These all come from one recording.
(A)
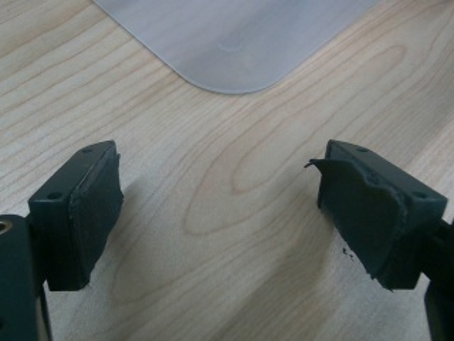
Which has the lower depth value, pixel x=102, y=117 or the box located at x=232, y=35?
pixel x=102, y=117
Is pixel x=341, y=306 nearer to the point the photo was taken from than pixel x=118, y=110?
yes
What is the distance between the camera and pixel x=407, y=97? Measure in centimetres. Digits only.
13.4
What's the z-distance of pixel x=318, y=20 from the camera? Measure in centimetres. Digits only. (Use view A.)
14.8
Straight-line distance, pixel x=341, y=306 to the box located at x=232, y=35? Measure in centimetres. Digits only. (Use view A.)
11.5
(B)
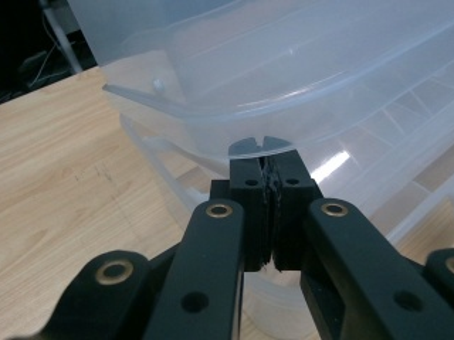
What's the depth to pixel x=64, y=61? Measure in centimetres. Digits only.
168.0
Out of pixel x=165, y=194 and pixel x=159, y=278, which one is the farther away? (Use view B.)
pixel x=165, y=194
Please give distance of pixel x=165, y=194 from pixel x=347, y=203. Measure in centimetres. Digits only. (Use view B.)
22.6
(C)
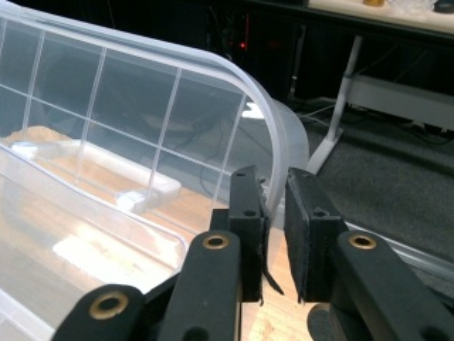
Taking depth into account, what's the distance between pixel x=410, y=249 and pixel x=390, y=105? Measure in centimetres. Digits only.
63.8
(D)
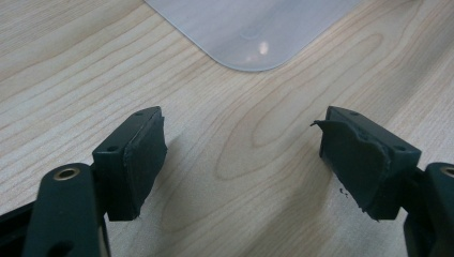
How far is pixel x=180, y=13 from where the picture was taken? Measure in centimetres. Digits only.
14.1
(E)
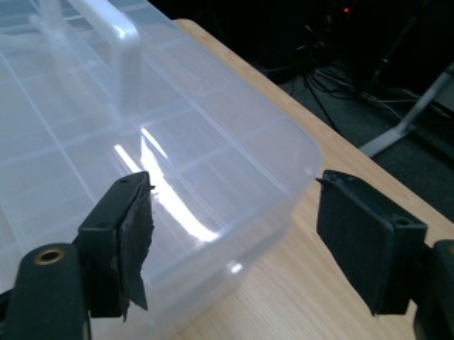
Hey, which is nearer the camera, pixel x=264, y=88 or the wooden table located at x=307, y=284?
wooden table located at x=307, y=284
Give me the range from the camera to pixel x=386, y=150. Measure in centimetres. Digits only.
154.3
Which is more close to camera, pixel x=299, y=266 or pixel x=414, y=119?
pixel x=299, y=266
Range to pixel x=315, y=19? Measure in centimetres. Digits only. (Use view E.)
162.0
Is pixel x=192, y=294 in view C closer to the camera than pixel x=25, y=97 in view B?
yes
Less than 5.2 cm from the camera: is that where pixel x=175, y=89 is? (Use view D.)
no
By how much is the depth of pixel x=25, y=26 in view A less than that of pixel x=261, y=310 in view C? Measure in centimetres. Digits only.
16.7
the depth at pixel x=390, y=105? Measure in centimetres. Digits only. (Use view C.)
134.9
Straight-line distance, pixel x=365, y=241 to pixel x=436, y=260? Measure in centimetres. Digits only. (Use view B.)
1.4
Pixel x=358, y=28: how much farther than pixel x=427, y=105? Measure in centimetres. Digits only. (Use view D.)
2.2
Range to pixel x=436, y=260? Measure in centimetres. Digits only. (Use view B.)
6.0
